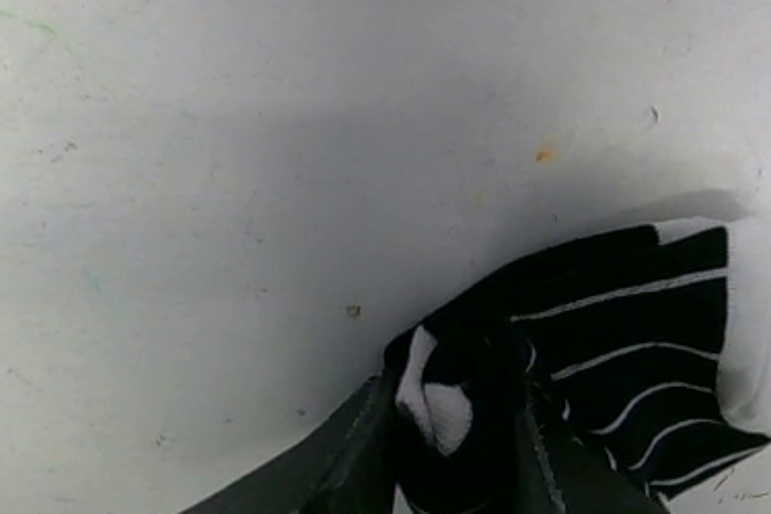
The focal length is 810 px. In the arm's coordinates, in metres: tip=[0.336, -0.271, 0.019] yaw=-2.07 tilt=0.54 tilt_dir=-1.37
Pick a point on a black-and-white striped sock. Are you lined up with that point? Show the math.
Black-and-white striped sock: at (623, 358)
Where the gripper would land: (454, 396)
Error right in the picture: about 0.034 m
Error up in the picture: about 0.003 m
Picture right, in the arm's axes = (cos(yaw), sin(yaw)) = (cos(-2.07), sin(-2.07)) = (-0.479, -0.878)
Picture up, in the arm's axes = (-sin(yaw), cos(yaw)) = (0.878, -0.479)
Move = error right * picture right + error up * picture up = 0.034 * (-0.479, -0.878) + 0.003 * (0.878, -0.479) = (-0.014, -0.031) m
Target = tip + move = (0.336, -0.271) + (-0.014, -0.031) = (0.322, -0.302) m
Length of the move = sqrt((-0.014)^2 + (-0.031)^2) = 0.034 m
Lined up (within 0.02 m)? 0.034 >= 0.02, so no
